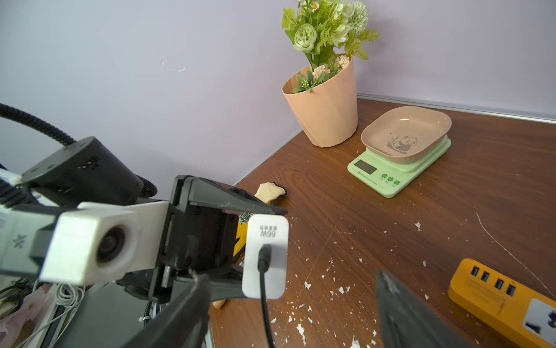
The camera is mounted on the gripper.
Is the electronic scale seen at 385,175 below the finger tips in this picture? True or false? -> false
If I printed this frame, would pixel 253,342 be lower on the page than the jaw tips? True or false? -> true
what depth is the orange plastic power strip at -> 20.8 cm
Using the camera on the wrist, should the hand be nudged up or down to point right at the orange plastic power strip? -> down
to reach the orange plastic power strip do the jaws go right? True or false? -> true
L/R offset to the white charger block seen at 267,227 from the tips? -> left: 1.5 cm
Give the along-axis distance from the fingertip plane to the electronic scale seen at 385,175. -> 30.5 cm
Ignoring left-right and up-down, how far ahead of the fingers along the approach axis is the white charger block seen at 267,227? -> 4.6 cm
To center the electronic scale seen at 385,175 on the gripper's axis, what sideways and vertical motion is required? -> right: 20.1 cm, down: 9.5 cm
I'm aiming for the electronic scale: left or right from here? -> right
